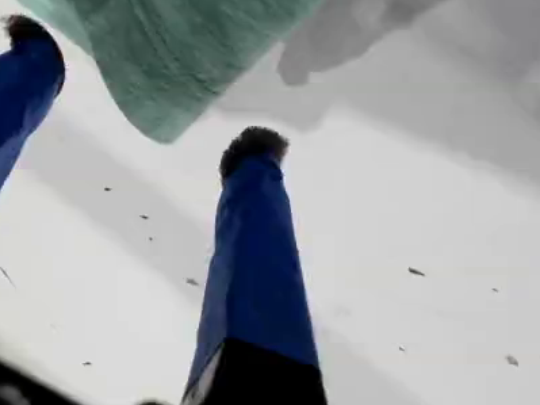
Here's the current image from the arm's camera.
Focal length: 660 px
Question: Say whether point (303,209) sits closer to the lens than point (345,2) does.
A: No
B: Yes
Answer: A

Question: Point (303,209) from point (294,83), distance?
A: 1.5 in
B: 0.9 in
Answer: A

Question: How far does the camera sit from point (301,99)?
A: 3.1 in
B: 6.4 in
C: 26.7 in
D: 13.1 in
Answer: B

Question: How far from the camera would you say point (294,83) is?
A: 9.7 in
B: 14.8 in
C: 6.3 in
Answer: C

